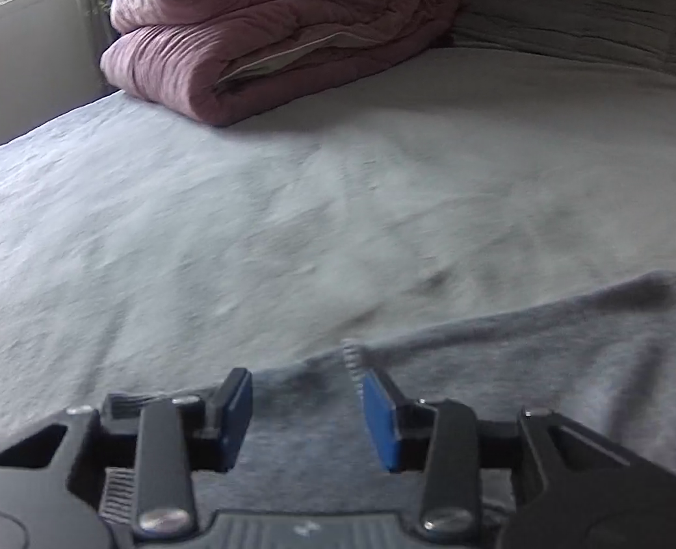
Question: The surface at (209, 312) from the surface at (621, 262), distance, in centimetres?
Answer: 23.5 centimetres

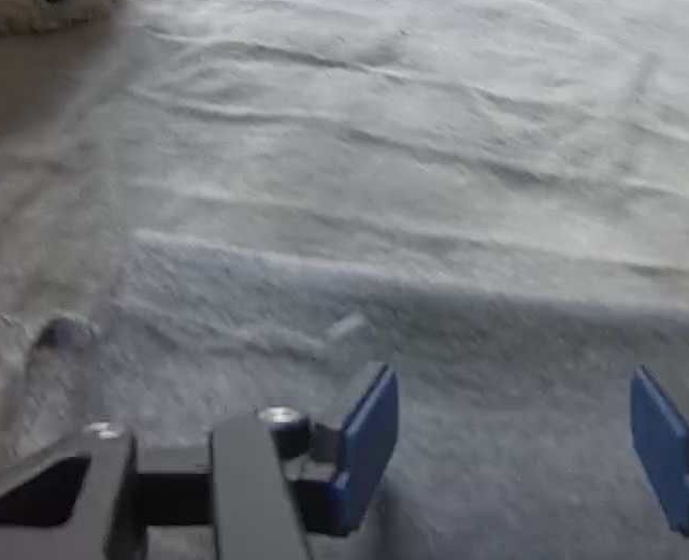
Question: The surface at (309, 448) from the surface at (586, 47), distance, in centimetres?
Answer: 40.5 centimetres

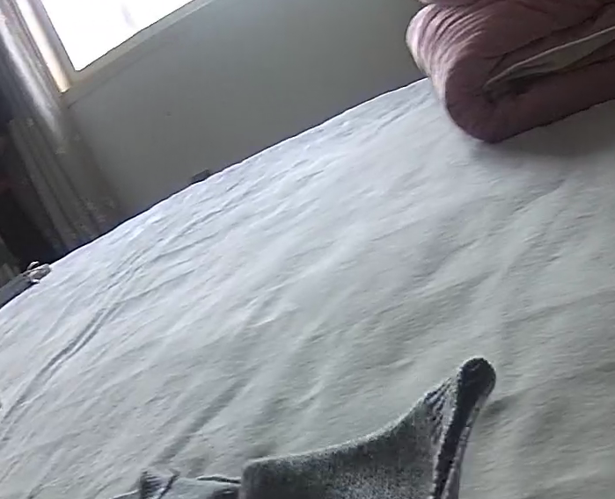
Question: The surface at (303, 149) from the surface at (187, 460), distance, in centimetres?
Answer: 78.6 centimetres

